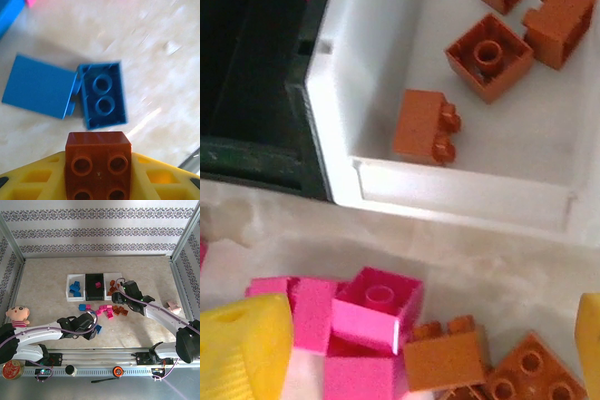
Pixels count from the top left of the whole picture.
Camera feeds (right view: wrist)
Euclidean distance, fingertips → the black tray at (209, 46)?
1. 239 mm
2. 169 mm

1.

